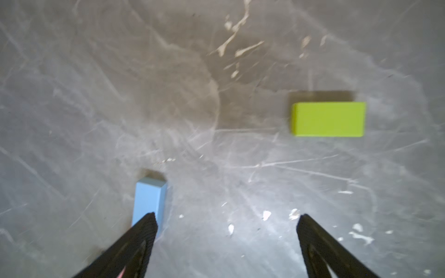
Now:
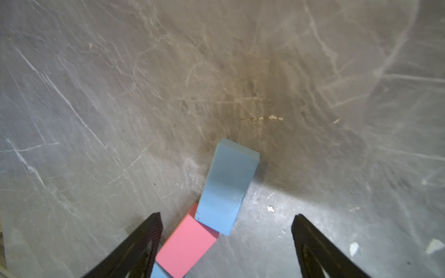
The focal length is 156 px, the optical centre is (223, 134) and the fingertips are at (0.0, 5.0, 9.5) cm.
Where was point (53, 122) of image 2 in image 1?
[22, 188]
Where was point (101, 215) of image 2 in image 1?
[65, 255]
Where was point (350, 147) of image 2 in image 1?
[211, 169]
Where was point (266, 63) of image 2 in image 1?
[159, 131]
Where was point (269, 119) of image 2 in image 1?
[168, 161]
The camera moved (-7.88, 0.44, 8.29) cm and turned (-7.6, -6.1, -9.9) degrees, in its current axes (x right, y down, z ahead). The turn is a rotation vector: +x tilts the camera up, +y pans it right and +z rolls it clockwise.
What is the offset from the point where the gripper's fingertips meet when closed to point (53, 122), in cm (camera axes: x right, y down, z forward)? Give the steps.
Same point in image 1: (22, 188)
Lens distortion: small, but non-square pixels can throw off triangulation
Estimated depth ≈ 15.5 cm
Right of the camera = (x − centre x) × depth ÷ focal length = (53 − 223) × 15.5 ÷ 156 = -16.9 cm
Down from the camera = (y − centre y) × depth ÷ focal length = (122 − 134) × 15.5 ÷ 156 = -1.2 cm
Offset = (right, down, depth) − fingertips = (-16.9, -1.2, 15.5) − (0.0, 5.0, 9.5) = (-16.9, -6.2, 6.0) cm
Is that point where the fingertips would close? no
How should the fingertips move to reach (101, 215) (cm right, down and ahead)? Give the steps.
Same point in image 1: (65, 255)
Lens distortion: small, but non-square pixels can throw off triangulation
Estimated depth ≈ 16.5 cm
Right of the camera ≈ -13.0 cm
Down from the camera ≈ 8.1 cm
Offset = (right, down, depth) − fingertips = (-13.0, 8.1, 16.5) − (0.0, 5.0, 9.5) = (-13.0, 3.1, 7.0) cm
Is that point where the fingertips would close? no
